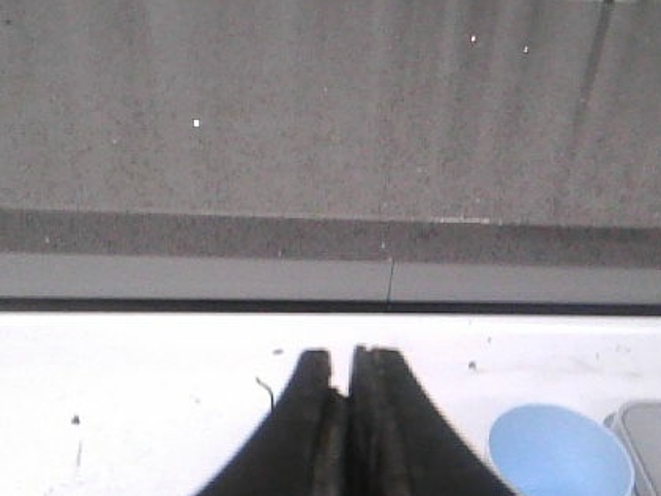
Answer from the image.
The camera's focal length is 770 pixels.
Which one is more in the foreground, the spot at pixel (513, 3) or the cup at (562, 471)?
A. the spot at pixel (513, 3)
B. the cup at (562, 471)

B. the cup at (562, 471)

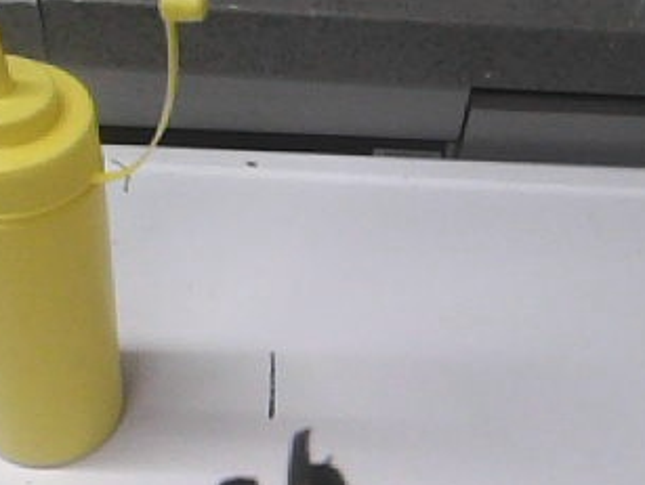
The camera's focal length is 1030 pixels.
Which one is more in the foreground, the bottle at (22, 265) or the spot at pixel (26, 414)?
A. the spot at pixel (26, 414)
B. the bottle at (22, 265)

B. the bottle at (22, 265)

